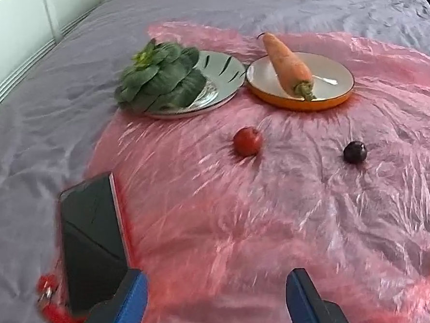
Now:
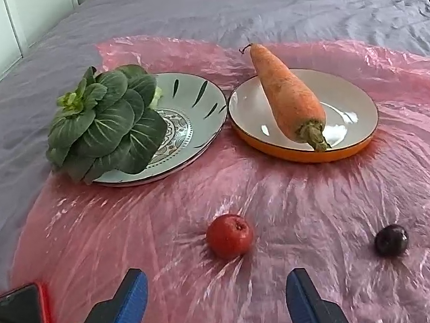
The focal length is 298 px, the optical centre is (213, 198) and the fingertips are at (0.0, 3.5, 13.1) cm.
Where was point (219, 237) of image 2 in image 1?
[241, 139]
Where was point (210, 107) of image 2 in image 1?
[233, 74]
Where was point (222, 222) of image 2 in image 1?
[243, 131]
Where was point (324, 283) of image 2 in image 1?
[309, 170]
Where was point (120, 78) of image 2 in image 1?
[175, 46]
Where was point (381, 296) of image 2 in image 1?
[347, 183]
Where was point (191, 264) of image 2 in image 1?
[222, 156]
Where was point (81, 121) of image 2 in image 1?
[150, 70]
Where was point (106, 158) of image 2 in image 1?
[166, 95]
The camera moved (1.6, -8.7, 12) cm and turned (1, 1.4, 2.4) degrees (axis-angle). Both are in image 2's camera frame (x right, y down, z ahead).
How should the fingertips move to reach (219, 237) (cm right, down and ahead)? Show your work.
In image 1: (241, 139)
Lens distortion: small
Corrected for the turn = (241, 139) rotated by (-1, -1.4, -2.4) degrees = (231, 144)
Disparity in y = 144 − 237 = -93 px
Pixels from centre = 144 − 198 = -54 px
Depth = (focal length × move down − pixels from centre × move ahead) / disparity = (298 × (-8.7) − (-54) × 12) / (-93) = (-2592.6 − (-648)) / (-93) = -1944.6 / (-93) = 20.9 cm
Right of the camera = (x − centre x) × depth / focal length = (219 − 213) × 20.9 / 298 = 0.4 cm
Down from the camera = (y − centre y) × depth / focal length = (237 − 198) × 20.9 / 298 = 2.7 cm
From the fingertips = (right, down, depth) − fingertips = (0.4, 2.7, 20.9) − (0.0, 3.5, 13.1) = (0.4, -0.8, 7.8) cm
Between the fingers? no
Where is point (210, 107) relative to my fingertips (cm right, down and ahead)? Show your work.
In image 1: (233, 74)
Lens distortion: too large to triangulate
Depth ≈ 33.0 cm
Right of the camera ≈ -0.3 cm
Down from the camera ≈ -10.5 cm
From the fingertips = (right, down, depth) − fingertips = (-0.3, -10.5, 33.0) − (0.0, 3.5, 13.1) = (-0.3, -14.0, 19.9) cm
Between the fingers? no
